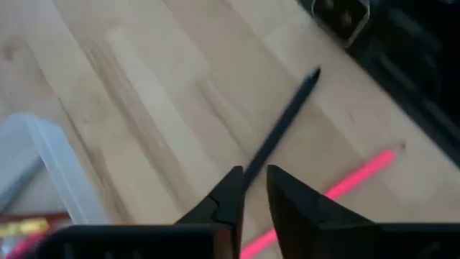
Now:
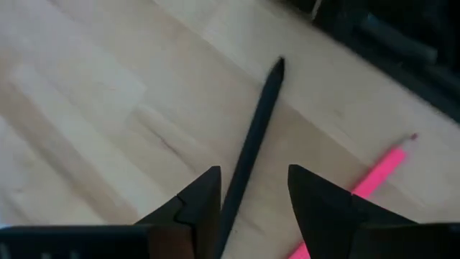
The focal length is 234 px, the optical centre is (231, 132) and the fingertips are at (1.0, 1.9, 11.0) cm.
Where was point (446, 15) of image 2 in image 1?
[441, 68]
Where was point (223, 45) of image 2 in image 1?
[276, 49]
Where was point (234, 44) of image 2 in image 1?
[284, 50]
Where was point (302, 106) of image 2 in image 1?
[325, 105]
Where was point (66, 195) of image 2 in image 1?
[122, 132]
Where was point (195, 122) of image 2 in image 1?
[241, 99]
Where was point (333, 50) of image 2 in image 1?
[355, 71]
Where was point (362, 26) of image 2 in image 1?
[381, 61]
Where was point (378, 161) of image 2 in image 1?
[372, 158]
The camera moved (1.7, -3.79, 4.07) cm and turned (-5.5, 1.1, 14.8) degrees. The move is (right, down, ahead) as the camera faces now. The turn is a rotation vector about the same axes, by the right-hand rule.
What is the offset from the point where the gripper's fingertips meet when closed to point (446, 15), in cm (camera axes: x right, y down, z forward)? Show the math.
In image 1: (441, 68)
Lens distortion: small
Corrected for the turn = (441, 68) rotated by (5.5, -1.1, -14.8) degrees = (415, -9)
Disparity in x = 415 - 446 = -31 px
Pixels from centre = 415 - 231 = 184 px
Depth = (focal length · move right - pixels from centre · move ahead) / disparity = (234 · 1.7 - 184 · 4.07) / (-31) = (397.8 - 748.88) / (-31) = -351.08 / (-31) = 11.3 cm
Right of the camera = (x - centre x) · depth / focal length = (446 - 231) · 11.3 / 234 = 10.4 cm
Down from the camera = (y - centre y) · depth / focal length = (15 - 132) · 11.3 / 234 = -5.7 cm
From the fingertips = (right, down, depth) - fingertips = (10.4, -5.7, 11.3) - (1.0, 1.9, 11.0) = (9.4, -7.6, 0.3) cm
Between the fingers? no
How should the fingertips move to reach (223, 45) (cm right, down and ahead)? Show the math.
In image 1: (276, 49)
Lens distortion: small
Corrected for the turn = (276, 49) rotated by (5.5, -1.1, -14.8) degrees = (247, 15)
Disparity in y = 15 - 45 = -30 px
Pixels from centre = 15 - 132 = -117 px
Depth = (focal length · move down - pixels from centre · move ahead) / disparity = (234 · (-3.79) - (-117) · 4.07) / (-30) = (-886.86 - (-476.19)) / (-30) = -410.67 / (-30) = 13.7 cm
Right of the camera = (x - centre x) · depth / focal length = (223 - 231) · 13.7 / 234 = -0.5 cm
Down from the camera = (y - centre y) · depth / focal length = (45 - 132) · 13.7 / 234 = -5.1 cm
From the fingertips = (right, down, depth) - fingertips = (-0.5, -5.1, 13.7) - (1.0, 1.9, 11.0) = (-1.5, -7.0, 2.7) cm
Between the fingers? no
